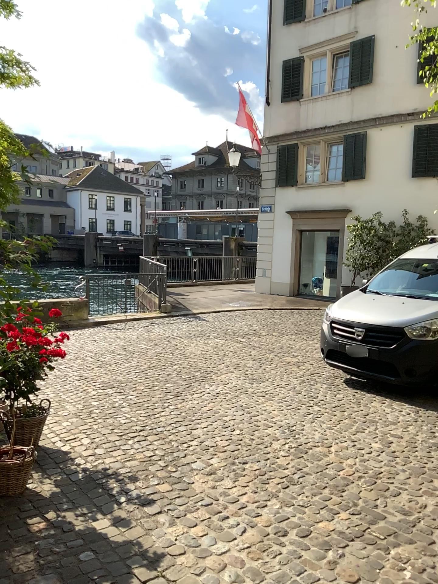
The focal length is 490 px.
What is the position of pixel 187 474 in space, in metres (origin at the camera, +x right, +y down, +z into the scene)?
(-0.23, 1.27, 3.34)

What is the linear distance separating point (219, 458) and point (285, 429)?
2.77 feet

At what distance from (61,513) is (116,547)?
0.51 m

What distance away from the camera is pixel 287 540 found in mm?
2566

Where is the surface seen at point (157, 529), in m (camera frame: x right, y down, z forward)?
(-0.35, 1.33, 2.70)

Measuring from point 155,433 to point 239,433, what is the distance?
711 mm

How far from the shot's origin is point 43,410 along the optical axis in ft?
11.0

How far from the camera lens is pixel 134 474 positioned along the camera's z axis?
335 cm

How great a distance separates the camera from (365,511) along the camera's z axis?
289cm

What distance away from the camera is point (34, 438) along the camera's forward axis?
3.30 metres

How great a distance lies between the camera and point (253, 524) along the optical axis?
107 inches

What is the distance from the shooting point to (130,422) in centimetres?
434

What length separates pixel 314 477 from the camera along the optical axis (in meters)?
3.33

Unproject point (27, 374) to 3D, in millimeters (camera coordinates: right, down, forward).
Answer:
(-1262, 550, 3180)

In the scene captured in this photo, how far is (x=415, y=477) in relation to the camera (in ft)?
11.0
